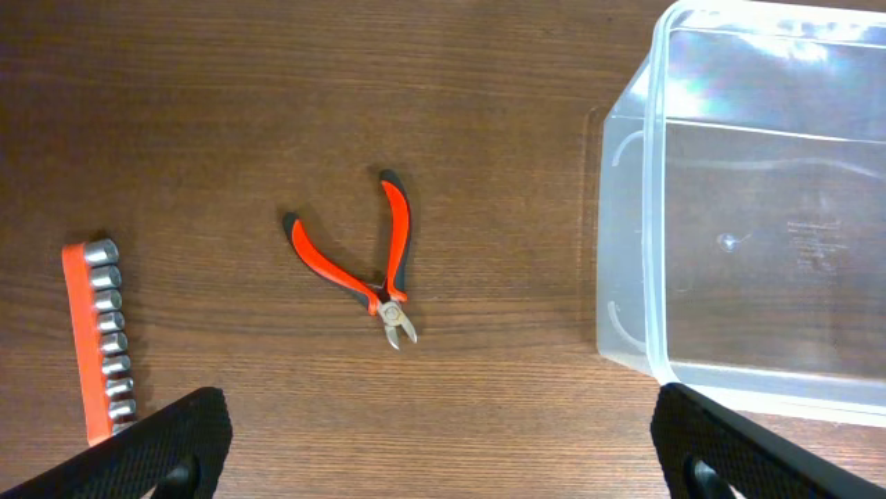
**Question:** Measure the sideways offset of the orange pliers from the jaws. Report lengths in m. Number only. Count right as positive.
**Answer:** -0.038

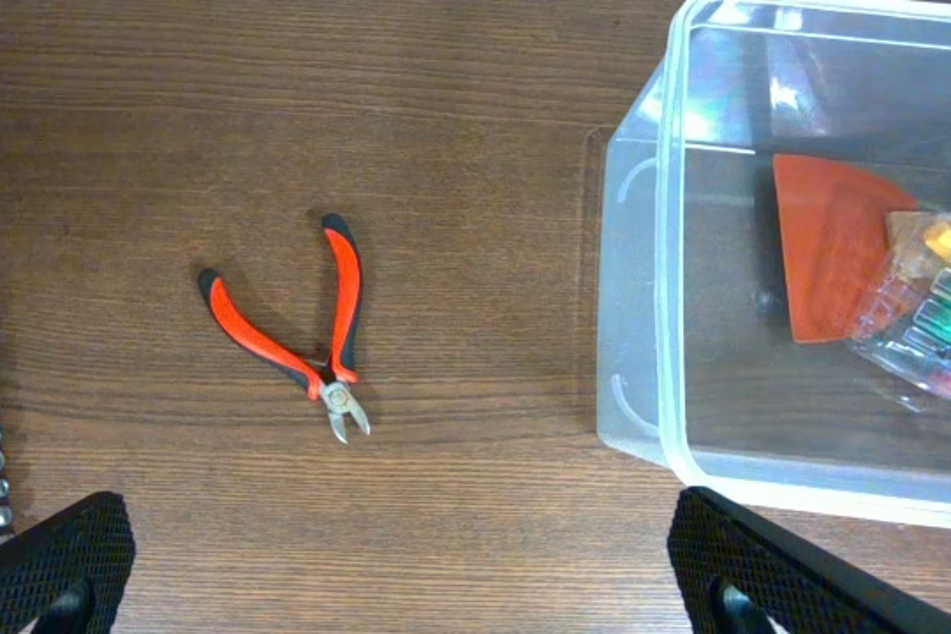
**Question:** Measure the sideways offset of the orange pliers from the jaws. Report lengths in m. Number only. Count right as positive.
**Answer:** -0.039

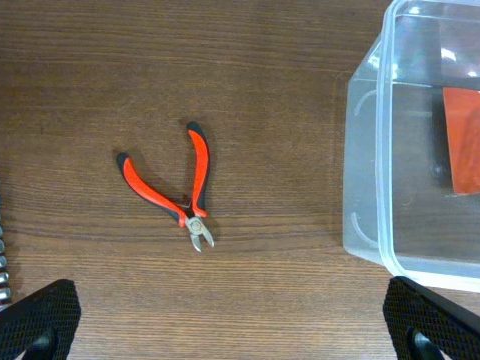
**Question:** Measure the sideways offset of the orange scraper at (478, 113) from the jaws. Report lengths in m. Number only. Use signs: + is right.
**Answer:** 0.228

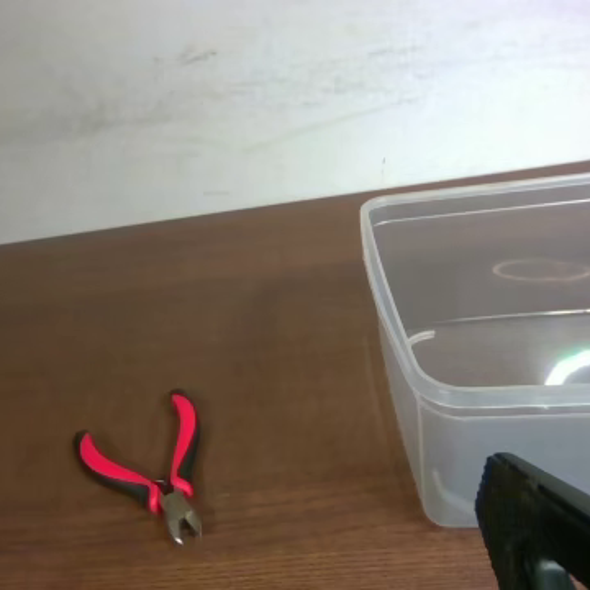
**Question:** Measure the sideways offset of the container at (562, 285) from the jaws. Report lengths in m. Number only. Use signs: + is right.
**Answer:** 0.227

